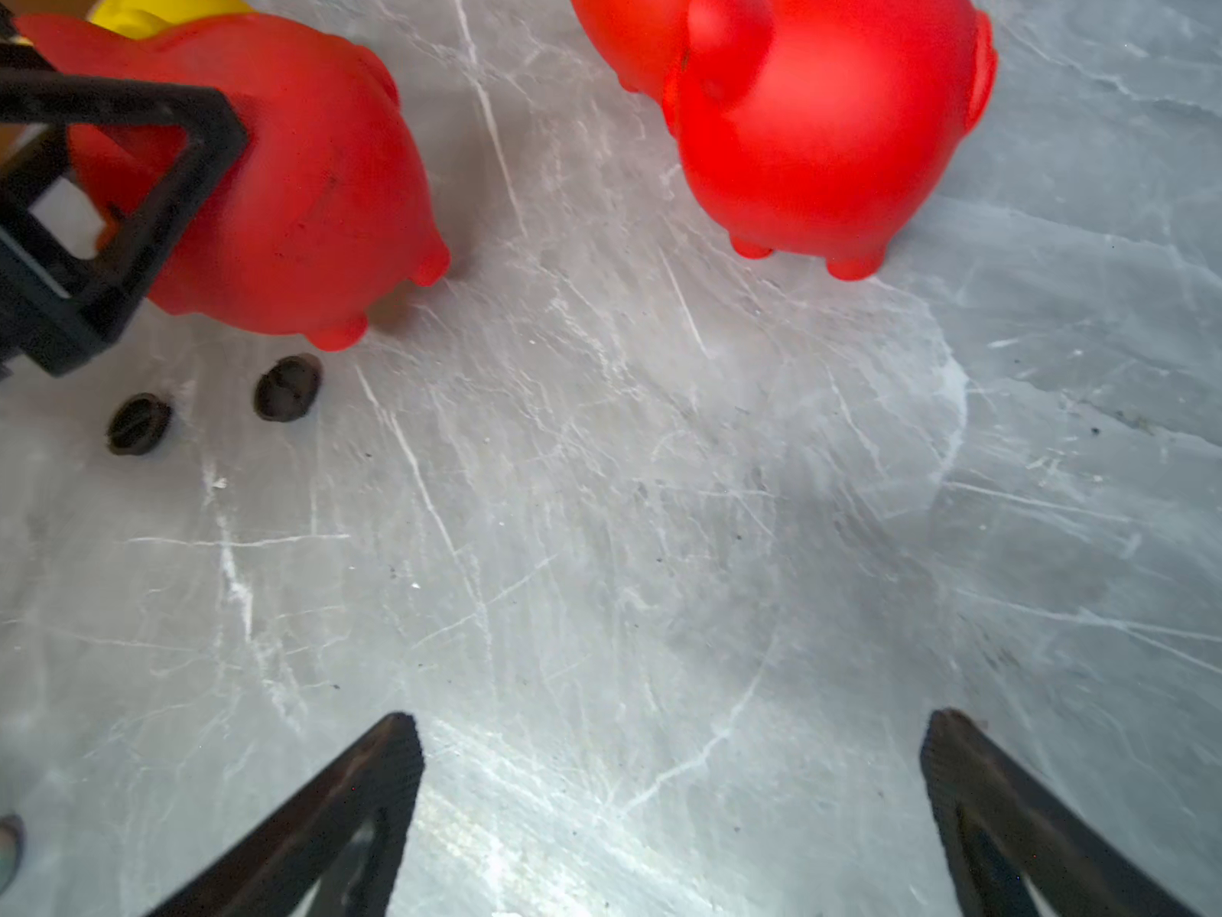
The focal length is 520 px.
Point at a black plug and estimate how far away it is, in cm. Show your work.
Location: (290, 388)
Opposite edges: (283, 422), (291, 356)
Size in pixels = √((291 − 283)² + (422 − 356)²) = 66 px
Real size ≈ 3.8 cm
Depth = focal length × real size / size in pixels = 520 × 3.8 / 66 = 29.9 cm
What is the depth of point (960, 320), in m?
0.23
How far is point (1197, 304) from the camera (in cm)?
21.2
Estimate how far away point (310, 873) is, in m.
0.07
